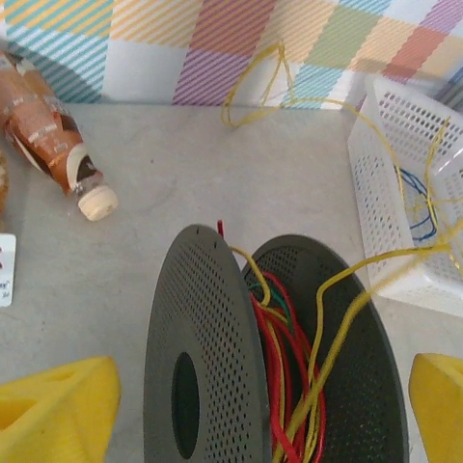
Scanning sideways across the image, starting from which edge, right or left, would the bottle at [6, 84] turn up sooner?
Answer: left
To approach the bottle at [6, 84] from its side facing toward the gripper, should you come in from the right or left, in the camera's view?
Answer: right
